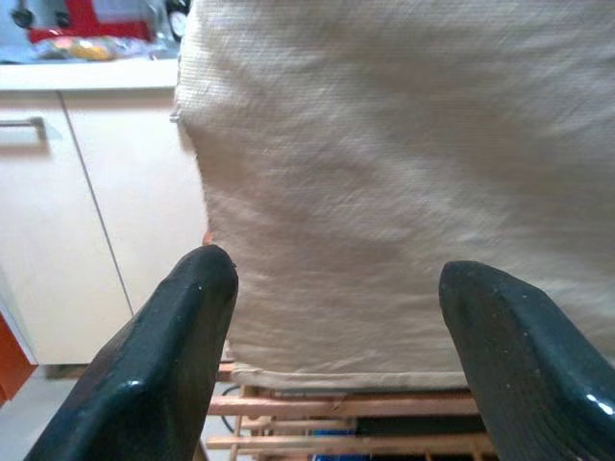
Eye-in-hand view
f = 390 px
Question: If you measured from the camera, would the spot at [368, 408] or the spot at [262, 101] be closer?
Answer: The spot at [262, 101], I think.

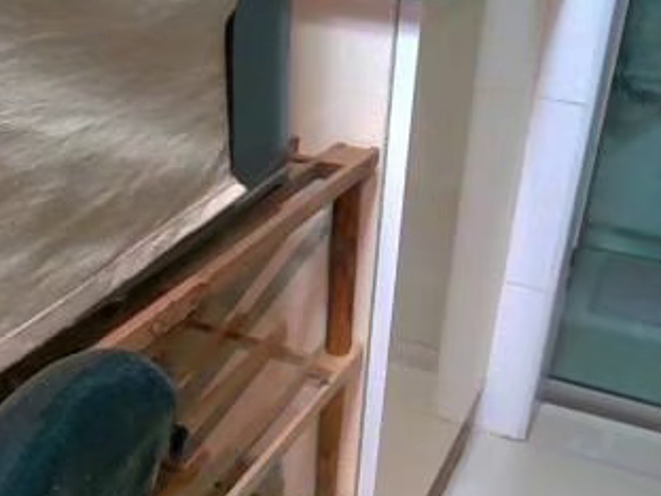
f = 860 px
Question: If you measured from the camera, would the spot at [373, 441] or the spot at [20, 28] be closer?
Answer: The spot at [20, 28], I think.

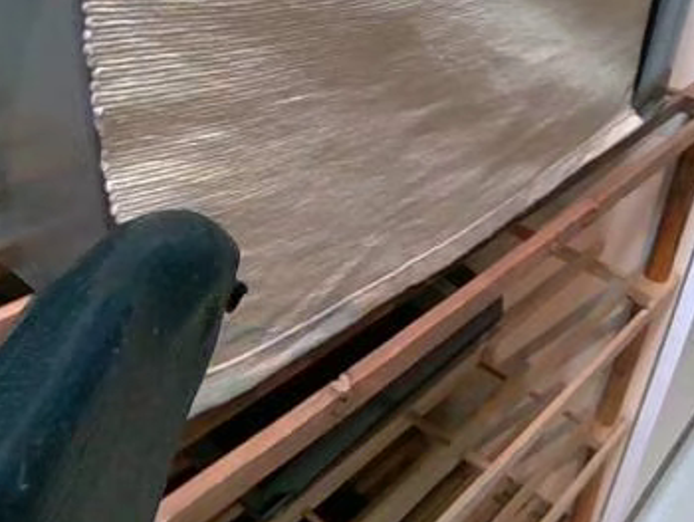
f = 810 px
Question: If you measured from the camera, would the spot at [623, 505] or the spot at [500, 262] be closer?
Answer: The spot at [500, 262], I think.

